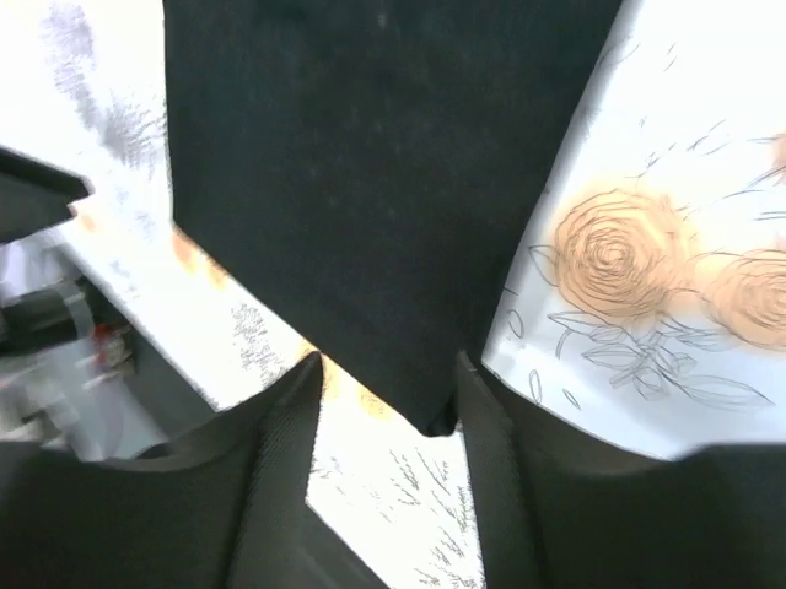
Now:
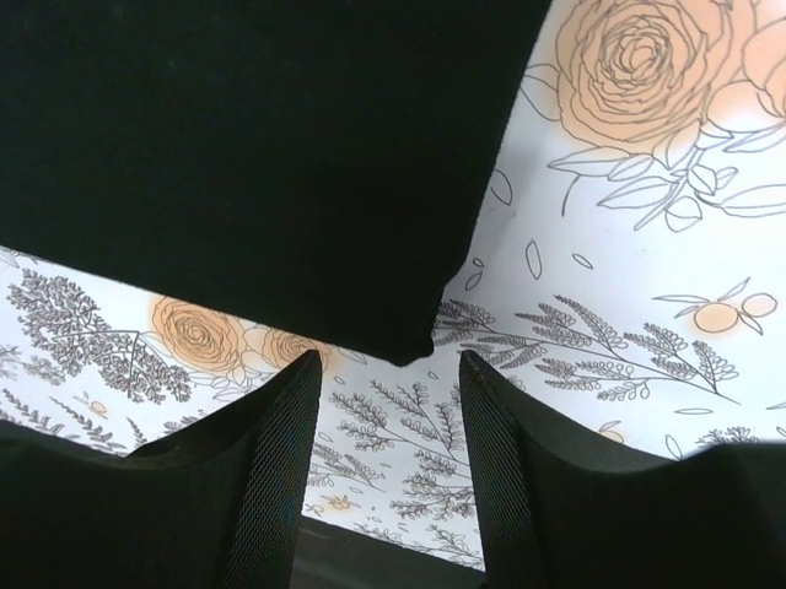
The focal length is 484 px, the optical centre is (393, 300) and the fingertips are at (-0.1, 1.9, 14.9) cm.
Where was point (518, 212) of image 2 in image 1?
[526, 346]
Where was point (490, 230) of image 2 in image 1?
[505, 353]
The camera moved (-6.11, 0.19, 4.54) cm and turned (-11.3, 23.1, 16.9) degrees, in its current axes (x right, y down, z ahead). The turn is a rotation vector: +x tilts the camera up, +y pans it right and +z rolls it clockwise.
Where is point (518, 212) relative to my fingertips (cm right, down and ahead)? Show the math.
In image 1: (526, 346)
Lens distortion: small
Without the rotation = (526, 346) rotated by (11.3, -23.1, -16.9) degrees = (323, 239)
Shift in x = 323 - 518 = -195 px
Pixels from centre = 323 - 393 = -70 px
Depth = (focal length * move right - pixels from centre * move ahead) / shift = (484 * (-6.11) - (-70) * 4.54) / (-195) = (-2957.24 - (-317.8)) / (-195) = -2639.44 / (-195) = 13.5 cm
Right of the camera = (x - centre x) * depth / focal length = (518 - 393) * 13.5 / 484 = 3.5 cm
Down from the camera = (y - centre y) * depth / focal length = (212 - 300) * 13.5 / 484 = -2.5 cm
Offset = (right, down, depth) - fingertips = (3.5, -2.5, 13.5) - (-0.1, 1.9, 14.9) = (3.6, -4.4, -1.4) cm
Between the fingers? no
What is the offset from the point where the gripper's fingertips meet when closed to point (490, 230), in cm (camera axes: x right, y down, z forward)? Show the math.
In image 1: (505, 353)
Lens distortion: small
Without the rotation = (505, 353) rotated by (11.3, -23.1, -16.9) degrees = (306, 252)
Shift in x = 306 - 490 = -184 px
Pixels from centre = 306 - 393 = -87 px
Depth = (focal length * move right - pixels from centre * move ahead) / shift = (484 * (-6.11) - (-87) * 4.54) / (-184) = (-2957.24 - (-394.98)) / (-184) = -2562.26 / (-184) = 13.9 cm
Right of the camera = (x - centre x) * depth / focal length = (490 - 393) * 13.9 / 484 = 2.8 cm
Down from the camera = (y - centre y) * depth / focal length = (230 - 300) * 13.9 / 484 = -2.0 cm
Offset = (right, down, depth) - fingertips = (2.8, -2.0, 13.9) - (-0.1, 1.9, 14.9) = (2.9, -3.9, -1.0) cm
Between the fingers? no
